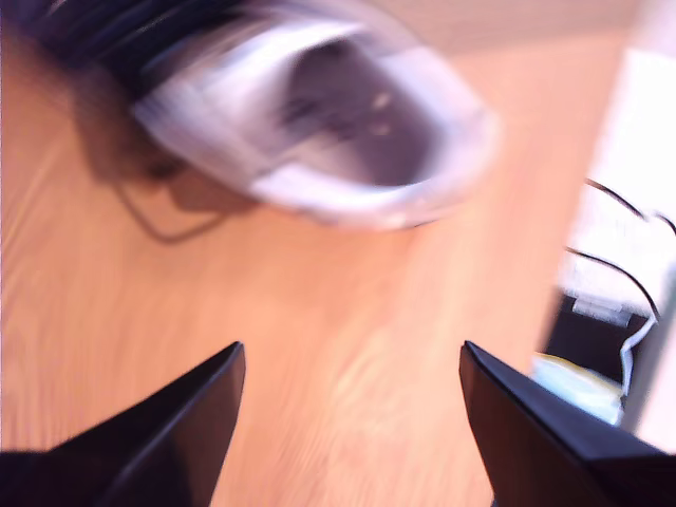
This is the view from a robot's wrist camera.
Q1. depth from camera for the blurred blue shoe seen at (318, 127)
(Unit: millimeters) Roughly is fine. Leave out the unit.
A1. 261

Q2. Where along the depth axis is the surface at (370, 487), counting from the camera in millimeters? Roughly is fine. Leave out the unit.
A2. 286

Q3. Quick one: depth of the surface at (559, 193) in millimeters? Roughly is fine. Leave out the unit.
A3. 269

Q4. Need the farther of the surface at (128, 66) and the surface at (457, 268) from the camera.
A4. surface at (457, 268)

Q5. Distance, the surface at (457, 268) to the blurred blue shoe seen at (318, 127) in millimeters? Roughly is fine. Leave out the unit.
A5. 111

